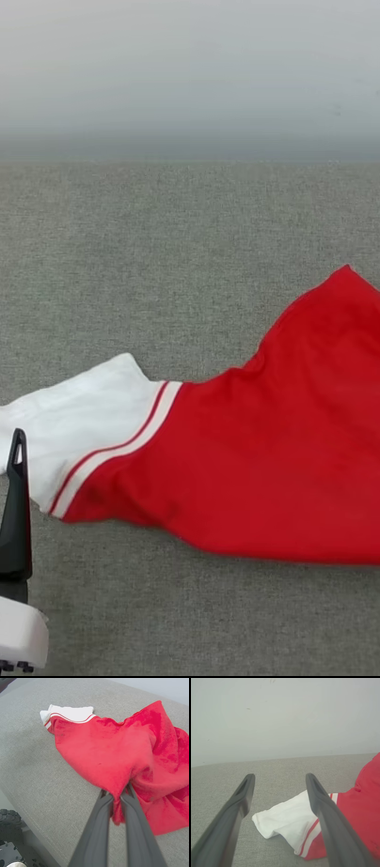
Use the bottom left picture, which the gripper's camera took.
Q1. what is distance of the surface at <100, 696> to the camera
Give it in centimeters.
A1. 40.6 centimeters.

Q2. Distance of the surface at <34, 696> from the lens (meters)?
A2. 0.477 meters.

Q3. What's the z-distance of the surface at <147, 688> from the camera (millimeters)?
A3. 557 millimeters.

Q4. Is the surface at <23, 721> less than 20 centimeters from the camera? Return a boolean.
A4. False

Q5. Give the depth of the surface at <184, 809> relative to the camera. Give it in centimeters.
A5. 18.0 centimeters.

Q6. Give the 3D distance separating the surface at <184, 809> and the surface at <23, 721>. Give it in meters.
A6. 0.469 meters.

